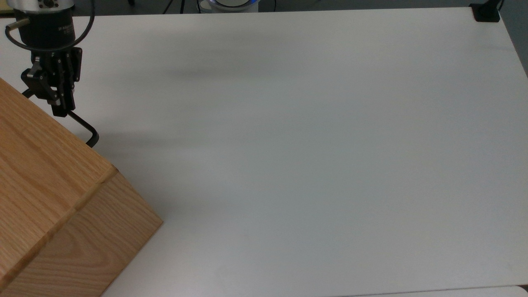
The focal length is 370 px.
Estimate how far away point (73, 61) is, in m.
0.635
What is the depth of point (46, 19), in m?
0.522
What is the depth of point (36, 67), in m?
0.547
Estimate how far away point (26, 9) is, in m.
0.501
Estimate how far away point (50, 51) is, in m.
0.557
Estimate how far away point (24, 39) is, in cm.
53.6
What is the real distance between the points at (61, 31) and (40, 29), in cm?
2.7
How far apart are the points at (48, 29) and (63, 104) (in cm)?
13.4
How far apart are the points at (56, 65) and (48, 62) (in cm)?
1.5
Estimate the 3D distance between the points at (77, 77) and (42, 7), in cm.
15.8
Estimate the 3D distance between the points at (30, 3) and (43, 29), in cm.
3.9
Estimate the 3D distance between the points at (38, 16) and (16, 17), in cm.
3.2
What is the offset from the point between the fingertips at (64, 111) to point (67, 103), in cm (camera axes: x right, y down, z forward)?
0.5, -1.5, 0.2
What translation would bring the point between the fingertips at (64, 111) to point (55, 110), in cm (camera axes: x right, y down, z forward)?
0.0, 0.0, -2.8
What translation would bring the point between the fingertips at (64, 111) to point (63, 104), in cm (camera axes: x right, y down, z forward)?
1.3, -1.1, -2.7
